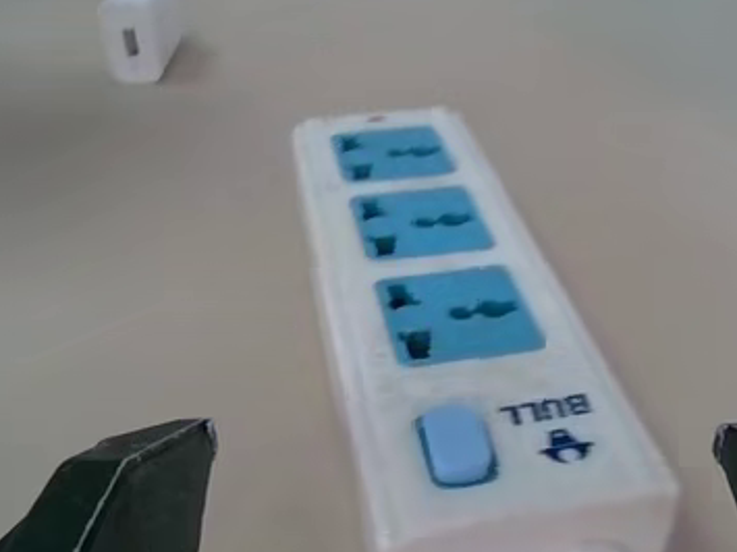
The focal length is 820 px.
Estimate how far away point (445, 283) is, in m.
0.19
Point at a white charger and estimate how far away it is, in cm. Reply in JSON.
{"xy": [138, 13], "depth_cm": 35.6}
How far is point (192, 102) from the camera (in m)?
0.35
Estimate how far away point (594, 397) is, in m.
0.16
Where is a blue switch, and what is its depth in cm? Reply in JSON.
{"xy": [451, 430], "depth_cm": 15.1}
